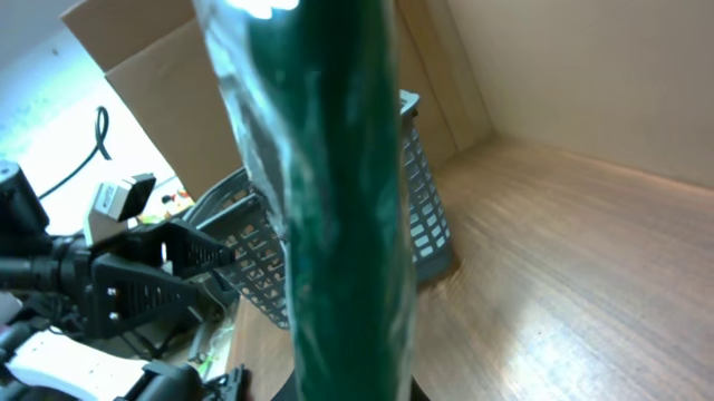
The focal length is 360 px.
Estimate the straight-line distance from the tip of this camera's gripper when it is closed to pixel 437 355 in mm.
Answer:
31

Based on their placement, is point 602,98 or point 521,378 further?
point 602,98

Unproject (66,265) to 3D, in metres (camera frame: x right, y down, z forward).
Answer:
(-0.239, 0.055, 0.297)

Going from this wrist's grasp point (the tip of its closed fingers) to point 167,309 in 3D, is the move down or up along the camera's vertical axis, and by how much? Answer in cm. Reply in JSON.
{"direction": "down", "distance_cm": 5.3}

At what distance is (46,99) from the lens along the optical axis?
2142 mm

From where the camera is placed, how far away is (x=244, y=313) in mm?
816

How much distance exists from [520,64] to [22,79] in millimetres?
2682

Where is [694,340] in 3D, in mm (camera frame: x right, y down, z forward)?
(328, 136, 346)

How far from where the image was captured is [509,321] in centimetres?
46.4

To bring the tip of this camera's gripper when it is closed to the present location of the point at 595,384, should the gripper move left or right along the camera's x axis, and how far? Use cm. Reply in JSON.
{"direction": "right", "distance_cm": 23.9}

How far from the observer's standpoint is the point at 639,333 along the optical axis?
0.37 metres

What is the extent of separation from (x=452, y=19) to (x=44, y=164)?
8.491 feet

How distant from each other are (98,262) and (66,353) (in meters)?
0.31

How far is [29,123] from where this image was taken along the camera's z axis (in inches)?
85.31

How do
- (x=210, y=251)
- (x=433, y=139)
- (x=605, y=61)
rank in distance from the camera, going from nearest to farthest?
(x=210, y=251) → (x=605, y=61) → (x=433, y=139)

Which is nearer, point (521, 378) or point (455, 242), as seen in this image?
point (521, 378)

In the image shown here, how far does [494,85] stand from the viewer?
2.795ft

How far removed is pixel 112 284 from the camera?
0.914 feet

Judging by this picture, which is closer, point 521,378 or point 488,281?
point 521,378

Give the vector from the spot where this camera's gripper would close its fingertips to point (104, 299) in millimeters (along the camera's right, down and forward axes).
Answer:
(-193, 43, 183)

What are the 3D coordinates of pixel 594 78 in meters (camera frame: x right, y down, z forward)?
(0.380, -0.191, 0.566)

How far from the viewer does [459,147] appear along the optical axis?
1007mm

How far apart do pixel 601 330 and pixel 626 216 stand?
20.7 centimetres

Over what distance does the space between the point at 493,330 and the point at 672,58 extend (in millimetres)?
401

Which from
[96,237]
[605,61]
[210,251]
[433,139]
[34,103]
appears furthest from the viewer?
[34,103]

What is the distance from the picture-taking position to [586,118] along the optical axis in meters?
0.63

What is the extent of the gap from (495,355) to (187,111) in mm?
859
